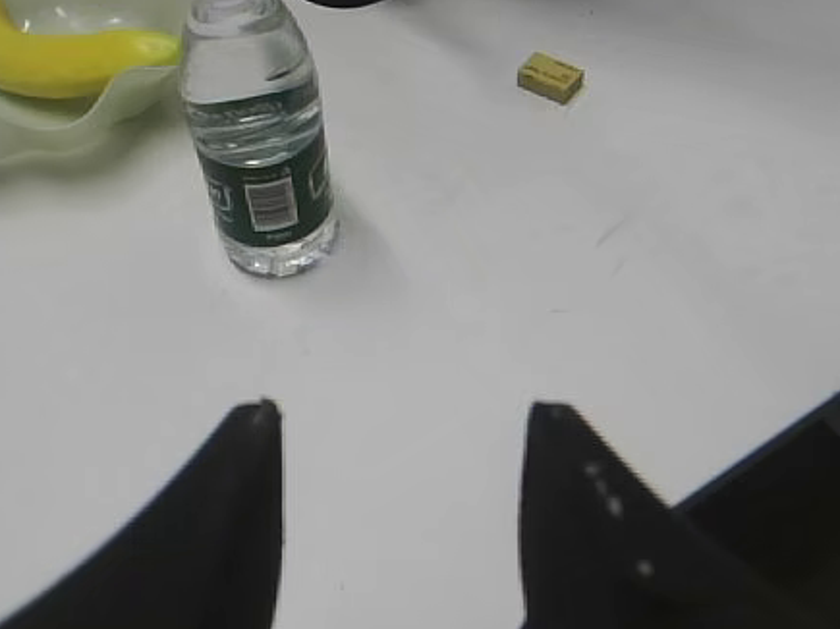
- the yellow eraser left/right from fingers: 8.8 cm to the right
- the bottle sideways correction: 5.4 cm to the left
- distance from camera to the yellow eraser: 52.6 cm
